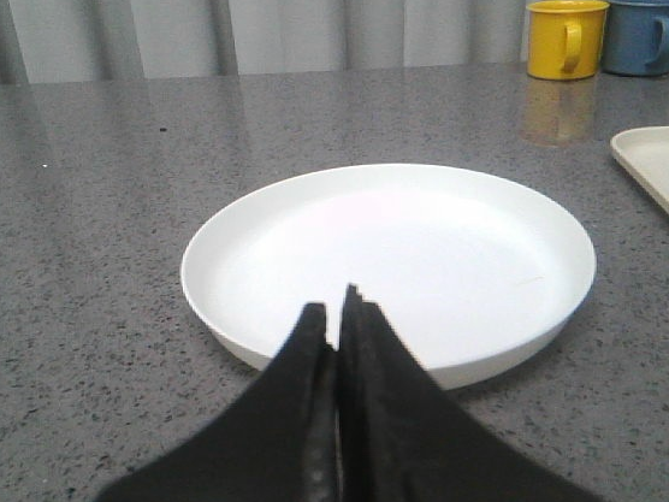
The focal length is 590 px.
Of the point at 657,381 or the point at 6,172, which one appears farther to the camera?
the point at 6,172

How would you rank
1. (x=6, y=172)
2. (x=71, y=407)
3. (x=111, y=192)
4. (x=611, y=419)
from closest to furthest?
(x=611, y=419)
(x=71, y=407)
(x=111, y=192)
(x=6, y=172)

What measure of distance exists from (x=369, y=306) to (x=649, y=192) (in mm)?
272

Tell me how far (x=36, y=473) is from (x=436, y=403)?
16.5 centimetres

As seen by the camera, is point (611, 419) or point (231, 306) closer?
point (611, 419)

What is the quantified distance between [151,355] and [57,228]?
0.514ft

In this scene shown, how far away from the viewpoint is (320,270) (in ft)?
0.953

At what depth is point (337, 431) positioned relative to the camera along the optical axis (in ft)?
0.334

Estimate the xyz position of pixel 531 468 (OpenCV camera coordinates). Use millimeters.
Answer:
(21, 24, 66)

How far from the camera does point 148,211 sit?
37.0 centimetres

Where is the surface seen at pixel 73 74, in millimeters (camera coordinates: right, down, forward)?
(-313, -213, 707)

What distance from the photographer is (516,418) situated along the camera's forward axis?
0.656ft

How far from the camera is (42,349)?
0.252 m

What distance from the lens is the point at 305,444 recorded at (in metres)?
0.070

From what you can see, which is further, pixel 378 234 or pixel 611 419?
pixel 378 234

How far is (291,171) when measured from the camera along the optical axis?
41.5 centimetres

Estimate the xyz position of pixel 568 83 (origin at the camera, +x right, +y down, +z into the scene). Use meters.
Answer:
(0.230, -0.164, 0.569)

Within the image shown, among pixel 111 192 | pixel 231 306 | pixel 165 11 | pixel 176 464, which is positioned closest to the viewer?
pixel 176 464

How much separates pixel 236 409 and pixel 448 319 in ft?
0.588

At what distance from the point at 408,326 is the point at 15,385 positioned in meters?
0.154

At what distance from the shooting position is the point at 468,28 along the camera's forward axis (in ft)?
2.156

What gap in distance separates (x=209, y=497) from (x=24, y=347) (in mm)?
230

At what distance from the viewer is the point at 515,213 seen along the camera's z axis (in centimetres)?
30.6
